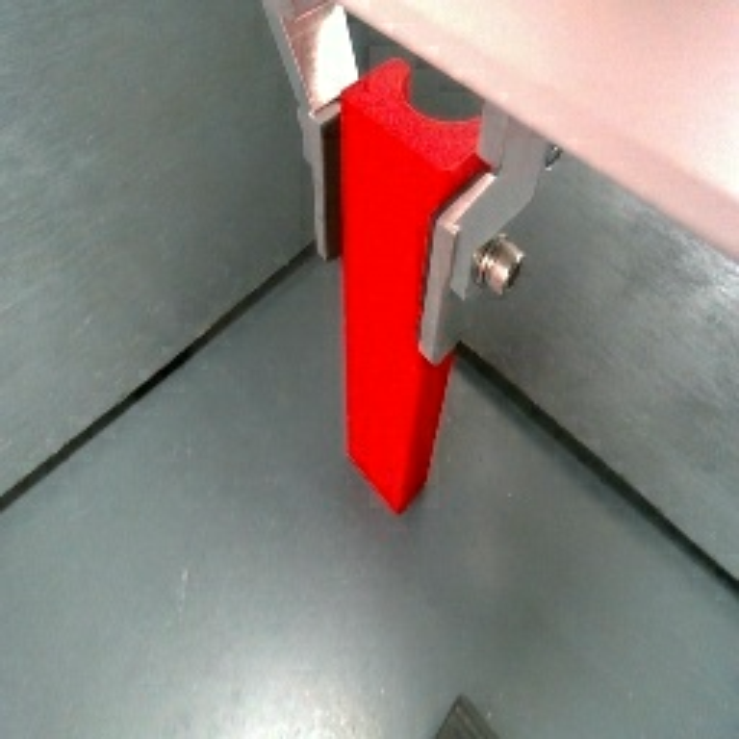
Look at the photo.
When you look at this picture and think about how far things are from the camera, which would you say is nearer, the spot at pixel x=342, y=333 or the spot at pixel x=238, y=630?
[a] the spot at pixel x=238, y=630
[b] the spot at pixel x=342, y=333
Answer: a
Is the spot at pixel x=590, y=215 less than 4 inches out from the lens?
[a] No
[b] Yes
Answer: a
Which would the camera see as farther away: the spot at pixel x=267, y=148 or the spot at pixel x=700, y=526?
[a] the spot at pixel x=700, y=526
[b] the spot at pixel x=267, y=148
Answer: b
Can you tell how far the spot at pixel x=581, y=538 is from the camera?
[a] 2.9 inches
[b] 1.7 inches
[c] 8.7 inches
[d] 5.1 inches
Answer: c
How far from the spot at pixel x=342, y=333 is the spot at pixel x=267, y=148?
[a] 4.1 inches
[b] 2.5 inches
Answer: a
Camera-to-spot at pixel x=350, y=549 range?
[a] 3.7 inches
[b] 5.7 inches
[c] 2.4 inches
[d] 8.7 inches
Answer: d
